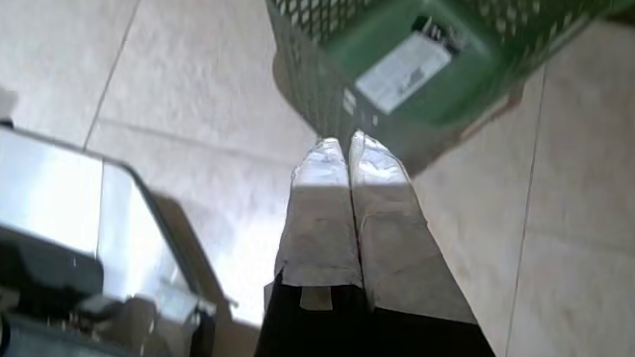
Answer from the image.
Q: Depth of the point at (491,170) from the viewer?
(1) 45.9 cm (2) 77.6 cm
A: 2
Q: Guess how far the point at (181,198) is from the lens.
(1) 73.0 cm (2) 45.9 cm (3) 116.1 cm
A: 1
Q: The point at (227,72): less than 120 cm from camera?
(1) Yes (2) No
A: 1
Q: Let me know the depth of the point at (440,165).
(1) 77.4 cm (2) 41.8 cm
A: 1
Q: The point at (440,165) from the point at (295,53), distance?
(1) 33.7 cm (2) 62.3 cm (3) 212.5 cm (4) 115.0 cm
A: 1
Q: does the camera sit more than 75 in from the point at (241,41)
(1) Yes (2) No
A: 2
